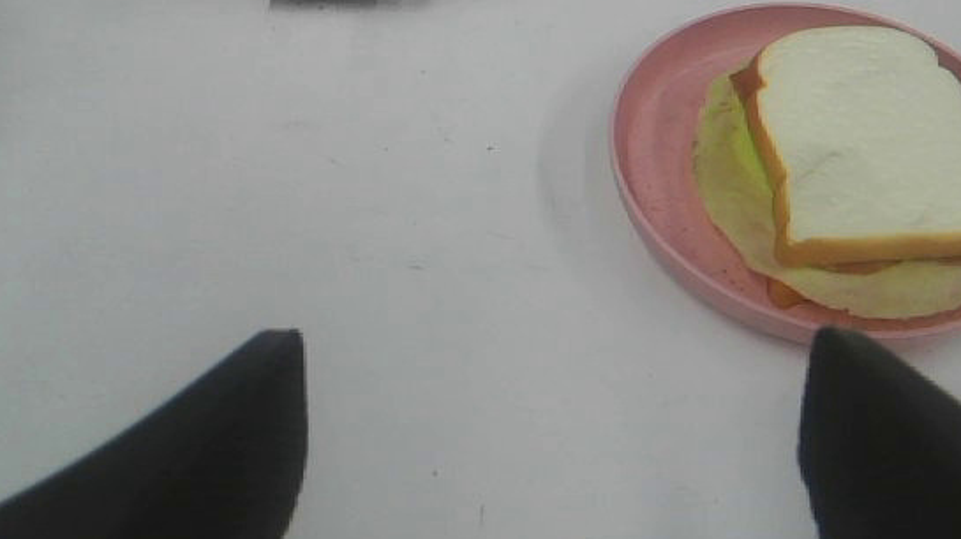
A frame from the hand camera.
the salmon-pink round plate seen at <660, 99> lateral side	right
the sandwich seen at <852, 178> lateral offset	13 cm to the right
